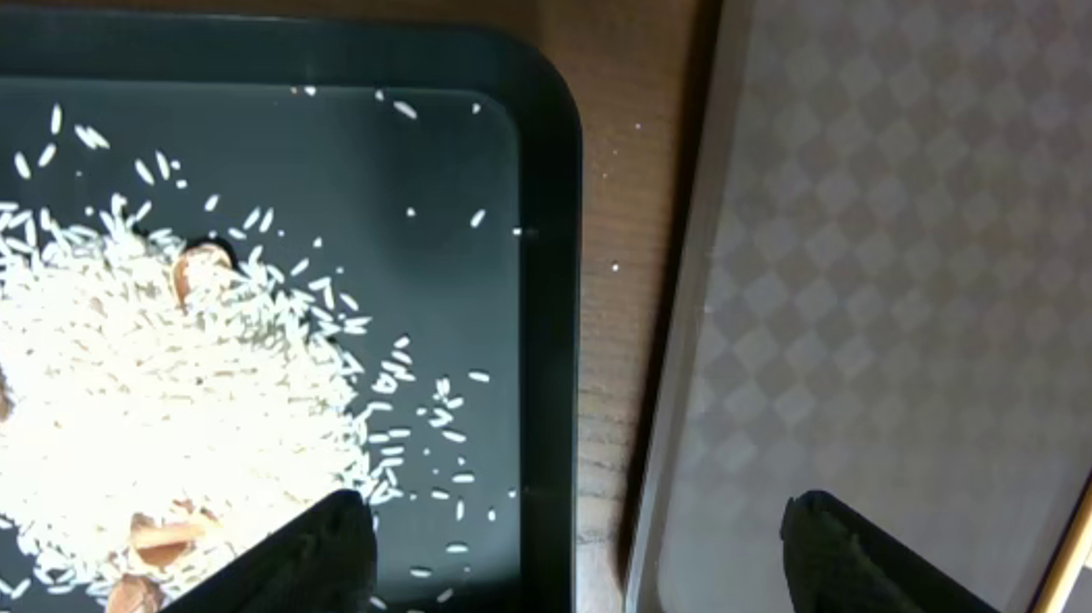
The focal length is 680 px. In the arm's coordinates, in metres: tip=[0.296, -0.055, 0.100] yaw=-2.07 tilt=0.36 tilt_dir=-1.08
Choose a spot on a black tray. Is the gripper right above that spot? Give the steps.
Black tray: at (187, 83)
Going straight down, the gripper lands at: (500, 348)
Error right in the image ≈ -0.079 m
Error up in the image ≈ 0.072 m
Image right, in the arm's axes = (cos(yaw), sin(yaw)) = (cos(-2.07), sin(-2.07)) = (-0.479, -0.878)
Image up, in the arm's axes = (-sin(yaw), cos(yaw)) = (0.878, -0.479)
Move = error right × image right + error up × image up = -0.079 × (-0.479, -0.878) + 0.072 × (0.878, -0.479) = (0.101, 0.035) m
New position = tip + move = (0.296, -0.055) + (0.101, 0.035) = (0.397, -0.020) m
Distance to move = √(0.101² + 0.035²) = 0.107 m
Lined up (within 0.02 m)? 0.107 ≥ 0.02, so no
